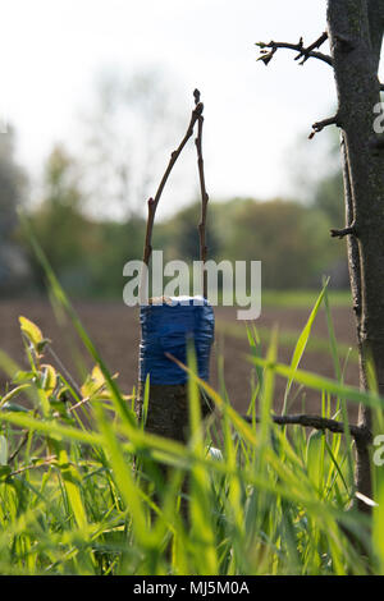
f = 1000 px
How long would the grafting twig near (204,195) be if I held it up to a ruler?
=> Roughly 176 mm.
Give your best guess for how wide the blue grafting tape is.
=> The blue grafting tape: about 62 mm.
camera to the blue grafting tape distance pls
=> Close to 786 mm.
